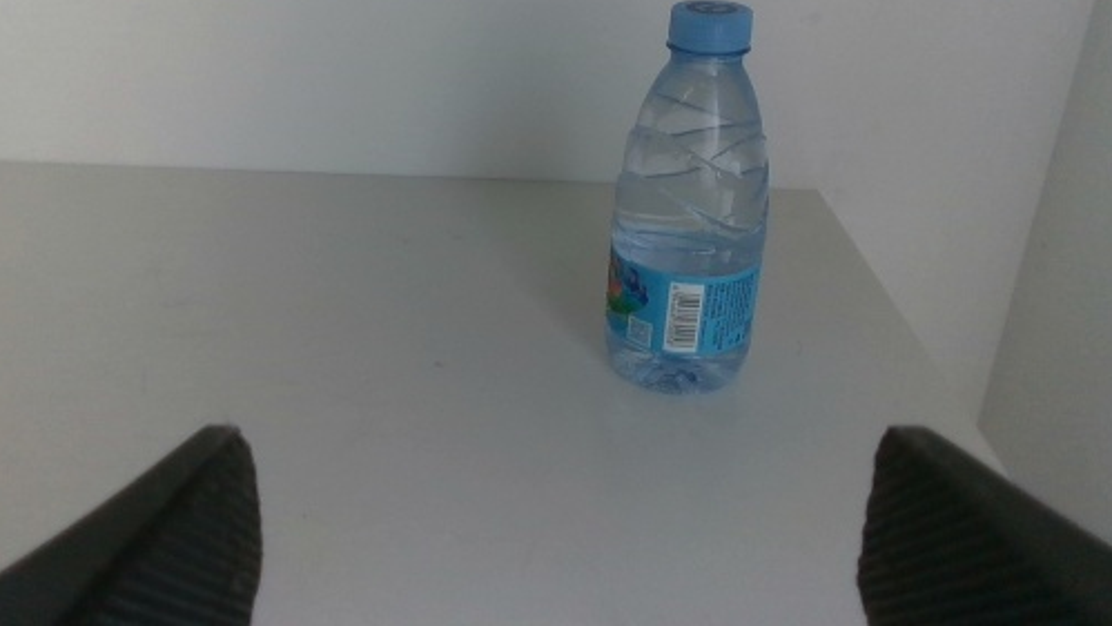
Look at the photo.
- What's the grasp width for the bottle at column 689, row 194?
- Roughly 0.063 meters.
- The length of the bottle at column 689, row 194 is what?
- Roughly 0.167 meters.
